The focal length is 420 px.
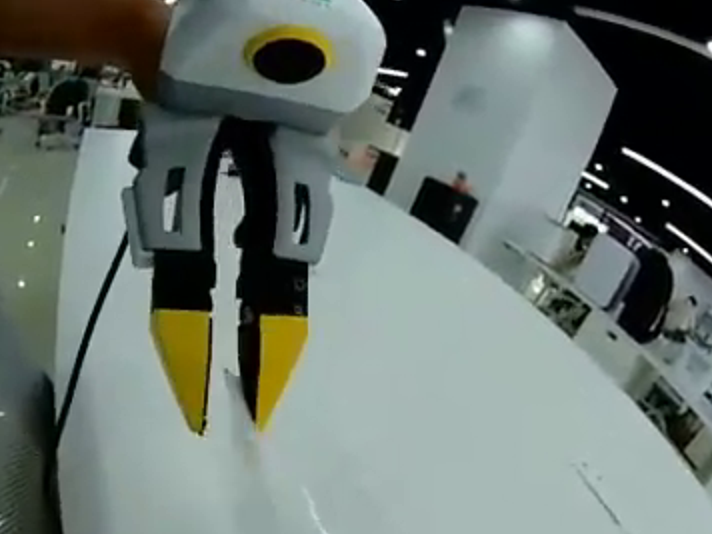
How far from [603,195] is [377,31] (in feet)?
19.194

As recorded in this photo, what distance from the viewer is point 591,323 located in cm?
212.6

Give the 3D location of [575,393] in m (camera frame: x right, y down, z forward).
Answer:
(0.447, 0.218, 0.744)

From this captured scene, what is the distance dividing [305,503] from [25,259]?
7.914ft

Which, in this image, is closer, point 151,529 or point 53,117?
point 151,529

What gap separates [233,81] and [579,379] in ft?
3.045

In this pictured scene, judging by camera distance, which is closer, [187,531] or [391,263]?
[187,531]

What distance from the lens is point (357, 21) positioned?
0.443 feet

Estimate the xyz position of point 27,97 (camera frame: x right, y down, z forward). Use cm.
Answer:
(-404.2, -263.0, 408.6)

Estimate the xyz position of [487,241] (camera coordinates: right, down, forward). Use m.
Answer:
(0.861, -0.201, 2.717)

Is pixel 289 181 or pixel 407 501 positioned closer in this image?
pixel 289 181

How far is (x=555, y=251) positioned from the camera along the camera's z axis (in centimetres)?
253.6

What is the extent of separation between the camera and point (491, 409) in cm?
51.6

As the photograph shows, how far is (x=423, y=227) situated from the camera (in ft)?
5.066

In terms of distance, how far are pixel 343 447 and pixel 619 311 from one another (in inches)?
93.09

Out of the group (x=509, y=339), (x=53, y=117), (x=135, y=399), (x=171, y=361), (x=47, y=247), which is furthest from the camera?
(x=53, y=117)

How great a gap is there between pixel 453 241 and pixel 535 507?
241.9cm

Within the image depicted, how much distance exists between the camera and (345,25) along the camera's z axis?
13.5 cm

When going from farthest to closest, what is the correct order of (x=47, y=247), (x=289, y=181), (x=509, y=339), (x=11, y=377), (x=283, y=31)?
(x=47, y=247) > (x=509, y=339) > (x=11, y=377) > (x=289, y=181) > (x=283, y=31)

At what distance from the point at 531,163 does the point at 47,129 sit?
4909 millimetres

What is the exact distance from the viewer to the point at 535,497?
384 millimetres

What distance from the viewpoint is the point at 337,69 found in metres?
0.148

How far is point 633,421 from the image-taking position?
80.1 cm
